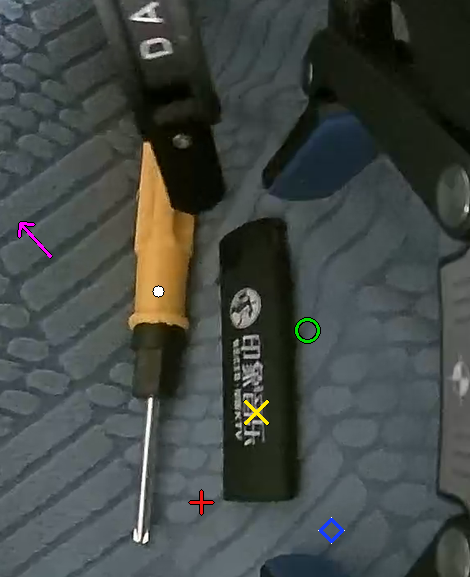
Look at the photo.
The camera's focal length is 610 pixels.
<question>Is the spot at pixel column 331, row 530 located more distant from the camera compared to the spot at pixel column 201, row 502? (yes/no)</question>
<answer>no</answer>
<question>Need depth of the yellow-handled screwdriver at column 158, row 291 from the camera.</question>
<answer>That's 0.197 m.</answer>
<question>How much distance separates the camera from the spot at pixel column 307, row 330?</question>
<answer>Maybe 0.177 m.</answer>
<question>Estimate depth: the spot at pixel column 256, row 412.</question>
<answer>About 0.173 m.</answer>
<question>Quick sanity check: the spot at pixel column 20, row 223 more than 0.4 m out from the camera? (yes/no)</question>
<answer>no</answer>
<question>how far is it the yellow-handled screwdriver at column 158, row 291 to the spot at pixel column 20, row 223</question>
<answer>I'd say 0.049 m.</answer>
